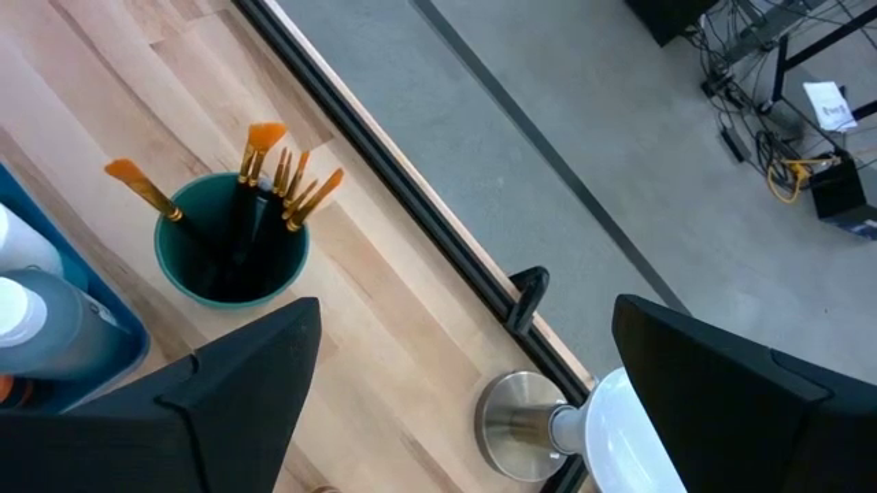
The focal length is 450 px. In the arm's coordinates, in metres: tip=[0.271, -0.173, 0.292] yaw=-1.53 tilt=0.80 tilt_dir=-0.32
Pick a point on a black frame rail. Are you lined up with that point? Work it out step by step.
Black frame rail: pixel (513, 310)
Going straight down, the gripper lands at: (323, 391)
Error right in the image ≈ 0.182 m
Error up in the image ≈ 0.084 m
Image right, in the arm's axes = (cos(yaw), sin(yaw)) = (cos(-1.53), sin(-1.53)) = (0.041, -0.999)
Image up, in the arm's axes = (-sin(yaw), cos(yaw)) = (0.999, 0.041)
Move = error right × image right + error up × image up = 0.182 × (0.041, -0.999) + 0.084 × (0.999, 0.041) = (0.091, -0.178) m
New position = tip + move = (0.271, -0.173) + (0.091, -0.178) = (0.362, -0.351) m
Distance to move = √(0.091² + (-0.178)²) = 0.200 m
Lined up (within 0.02 m)? 0.200 ≥ 0.02, so no
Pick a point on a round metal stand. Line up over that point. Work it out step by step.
Round metal stand: pixel (522, 399)
Going straight down, the gripper lands at: (323, 391)
Error right in the image ≈ 0.188 m
Error up in the image ≈ -0.003 m
Image right, in the arm's axes = (cos(yaw), sin(yaw)) = (cos(-1.53), sin(-1.53)) = (0.041, -0.999)
Image up, in the arm's axes = (-sin(yaw), cos(yaw)) = (0.999, 0.041)
Move = error right × image right + error up × image up = 0.188 × (0.041, -0.999) + (-0.003) × (0.999, 0.041) = (0.005, -0.188) m
New position = tip + move = (0.271, -0.173) + (0.005, -0.188) = (0.276, -0.361) m
Distance to move = √(0.005² + (-0.188)²) = 0.188 m
Lined up already (within 0.02 m)? 0.188 ≥ 0.02, so no
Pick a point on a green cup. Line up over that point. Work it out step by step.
Green cup: pixel (202, 197)
Going straight down, the gripper lands at: (323, 391)
Error right in the image ≈ -0.100 m
Error up in the image ≈ 0.105 m
Image right, in the arm's axes = (cos(yaw), sin(yaw)) = (cos(-1.53), sin(-1.53)) = (0.041, -0.999)
Image up, in the arm's axes = (-sin(yaw), cos(yaw)) = (0.999, 0.041)
Move = error right × image right + error up × image up = -0.100 × (0.041, -0.999) + 0.105 × (0.999, 0.041) = (0.101, 0.104) m
New position = tip + move = (0.271, -0.173) + (0.101, 0.104) = (0.372, -0.069) m
Distance to move = √(0.101² + 0.104²) = 0.145 m
Lined up already (within 0.02 m)? 0.145 ≥ 0.02, so no
